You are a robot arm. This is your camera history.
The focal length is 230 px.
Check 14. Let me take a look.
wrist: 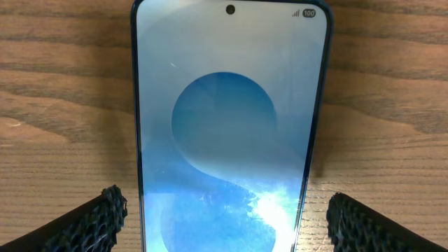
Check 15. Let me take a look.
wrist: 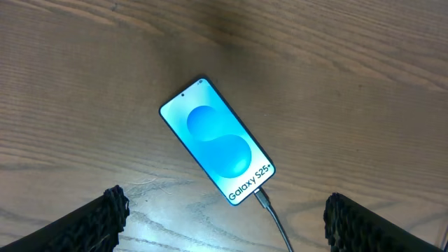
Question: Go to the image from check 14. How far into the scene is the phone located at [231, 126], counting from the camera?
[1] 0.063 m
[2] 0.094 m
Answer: [2]

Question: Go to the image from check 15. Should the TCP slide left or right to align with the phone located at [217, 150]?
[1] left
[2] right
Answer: [1]

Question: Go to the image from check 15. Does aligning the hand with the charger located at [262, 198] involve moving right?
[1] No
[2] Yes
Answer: [2]

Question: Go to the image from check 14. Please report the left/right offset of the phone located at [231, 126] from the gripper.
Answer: right: 0.003 m

